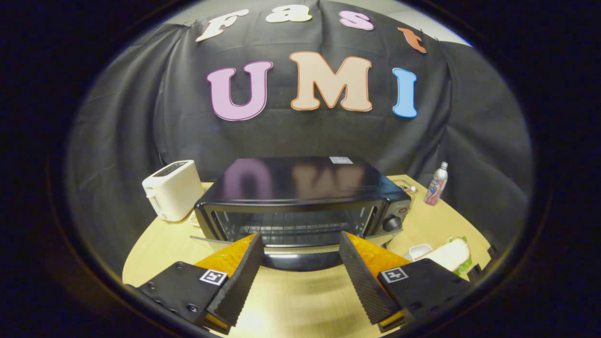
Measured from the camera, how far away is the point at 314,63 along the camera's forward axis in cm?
49.9

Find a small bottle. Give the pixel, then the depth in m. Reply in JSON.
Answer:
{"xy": [437, 183], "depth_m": 0.436}

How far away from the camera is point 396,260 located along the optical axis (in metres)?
0.076

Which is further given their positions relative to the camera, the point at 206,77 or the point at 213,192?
the point at 206,77

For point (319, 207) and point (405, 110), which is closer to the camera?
point (319, 207)

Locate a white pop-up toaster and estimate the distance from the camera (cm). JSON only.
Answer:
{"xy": [172, 188], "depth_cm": 33.7}

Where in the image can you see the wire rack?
[293,226]

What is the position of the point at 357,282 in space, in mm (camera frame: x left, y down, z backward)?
(-38, 87, -74)

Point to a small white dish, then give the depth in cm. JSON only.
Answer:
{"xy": [419, 250], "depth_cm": 23.3}

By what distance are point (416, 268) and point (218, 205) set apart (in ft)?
0.680

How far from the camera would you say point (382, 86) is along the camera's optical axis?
55.0cm

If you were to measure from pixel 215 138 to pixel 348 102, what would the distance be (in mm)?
575

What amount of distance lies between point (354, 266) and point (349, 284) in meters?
0.210

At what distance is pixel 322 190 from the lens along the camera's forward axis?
213 millimetres

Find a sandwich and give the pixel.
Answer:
(451, 254)

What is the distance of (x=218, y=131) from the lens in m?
0.585

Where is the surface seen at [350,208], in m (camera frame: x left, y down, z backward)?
(-0.064, 0.058, -0.191)

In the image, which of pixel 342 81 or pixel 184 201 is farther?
pixel 342 81

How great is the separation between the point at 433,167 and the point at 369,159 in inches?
19.70

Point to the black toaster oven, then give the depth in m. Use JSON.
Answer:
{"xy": [301, 188], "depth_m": 0.221}

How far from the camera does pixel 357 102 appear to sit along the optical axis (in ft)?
1.901

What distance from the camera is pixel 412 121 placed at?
2.045 feet

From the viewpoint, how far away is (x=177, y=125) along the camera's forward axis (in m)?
0.547
